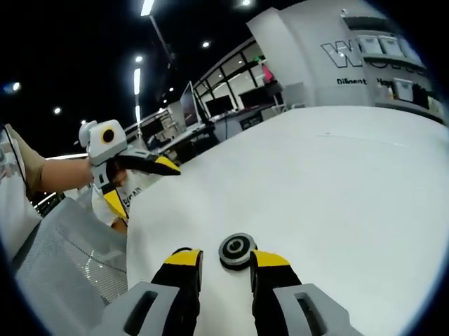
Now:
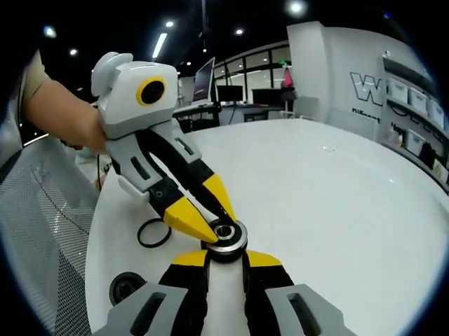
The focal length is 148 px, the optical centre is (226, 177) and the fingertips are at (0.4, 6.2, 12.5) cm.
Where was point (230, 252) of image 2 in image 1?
[241, 262]
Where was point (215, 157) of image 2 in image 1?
[219, 177]
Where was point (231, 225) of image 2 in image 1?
[240, 238]
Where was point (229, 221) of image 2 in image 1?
[238, 236]
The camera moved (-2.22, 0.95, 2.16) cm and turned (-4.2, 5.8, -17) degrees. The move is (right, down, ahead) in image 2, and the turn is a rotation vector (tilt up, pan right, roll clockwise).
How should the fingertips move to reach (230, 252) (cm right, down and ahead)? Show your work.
Match in image 1: (241, 262)
Lens distortion: large, but it has little effect on this depth
Without the rotation = (241, 262) rotated by (4.2, -5.8, 17) degrees = (203, 247)
Disparity in x = 203 - 230 = -27 px
Pixels from centre = 203 - 226 = -23 px
Depth = (focal length * move right - pixels from centre * move ahead) / disparity = (148 * (-2.22) - (-23) * 2.16) / (-27) = (-328.56 - (-49.68)) / (-27) = -278.88 / (-27) = 10.3 cm
Right of the camera ~ 0.3 cm
Down from the camera ~ 5.7 cm
From the fingertips = (right, down, depth) - fingertips = (0.3, 5.7, 10.3) - (0.4, 6.2, 12.5) = (-0.1, -0.5, -2.2) cm
Between the fingers? yes
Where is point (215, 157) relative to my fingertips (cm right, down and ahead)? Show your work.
Match in image 1: (219, 177)
Lens distortion: small
Without the rotation = (219, 177) rotated by (4.2, -5.8, 17) degrees = (206, 162)
Disparity in x = 206 - 215 = -9 px, too small to triangulate
Estimated depth ~ 33.0 cm
Right of the camera = (x - centre x) * depth / focal length = (215 - 226) * 33.0 / 148 = -2.5 cm
Down from the camera = (y - centre y) * depth / focal length = (157 - 177) * 33.0 / 148 = -4.5 cm
From the fingertips = (right, down, depth) - fingertips = (-2.5, -4.5, 33.0) - (0.4, 6.2, 12.5) = (-2.9, -10.7, 20.5) cm
Between the fingers? no
